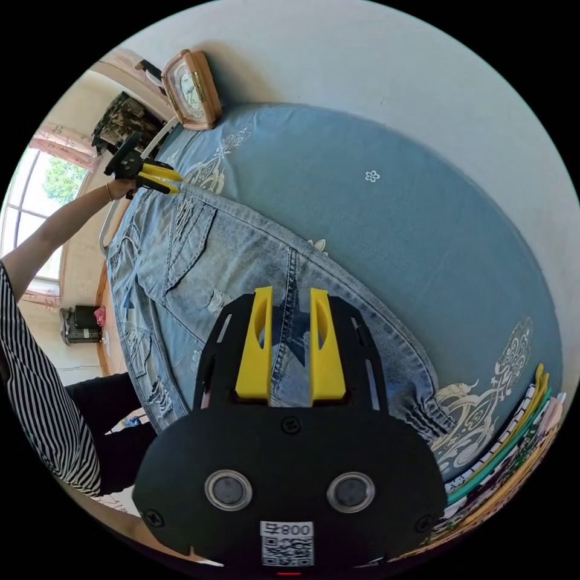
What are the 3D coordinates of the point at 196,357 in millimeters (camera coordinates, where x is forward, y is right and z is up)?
(275, -175, -118)

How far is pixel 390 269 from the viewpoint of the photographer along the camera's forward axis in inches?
7.09

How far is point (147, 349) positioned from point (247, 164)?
493 mm

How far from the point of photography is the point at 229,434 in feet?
0.13

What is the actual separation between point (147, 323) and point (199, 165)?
1.379 feet

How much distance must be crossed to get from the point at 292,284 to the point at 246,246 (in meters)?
0.10

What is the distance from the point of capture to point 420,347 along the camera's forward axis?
16.2cm

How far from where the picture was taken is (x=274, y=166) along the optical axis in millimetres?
244

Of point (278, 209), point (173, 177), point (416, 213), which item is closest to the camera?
point (416, 213)

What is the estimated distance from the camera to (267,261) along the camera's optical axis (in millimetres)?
234

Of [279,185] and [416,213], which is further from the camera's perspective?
[279,185]

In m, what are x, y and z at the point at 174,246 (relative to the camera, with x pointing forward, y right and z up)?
(0.308, -0.250, 0.105)

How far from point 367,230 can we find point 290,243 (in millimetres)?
102

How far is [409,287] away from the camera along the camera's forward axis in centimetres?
17.1

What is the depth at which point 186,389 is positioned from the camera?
28.1 cm

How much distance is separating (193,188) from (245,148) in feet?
0.48

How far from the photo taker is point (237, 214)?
25.8 cm

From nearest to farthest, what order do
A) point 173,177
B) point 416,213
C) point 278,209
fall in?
point 416,213
point 278,209
point 173,177

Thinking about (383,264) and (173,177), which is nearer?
(383,264)

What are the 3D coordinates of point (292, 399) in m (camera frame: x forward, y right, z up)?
(0.210, 0.004, -0.146)

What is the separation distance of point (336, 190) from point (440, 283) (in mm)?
184

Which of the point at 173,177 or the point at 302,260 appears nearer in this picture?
the point at 302,260

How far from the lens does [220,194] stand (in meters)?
0.28
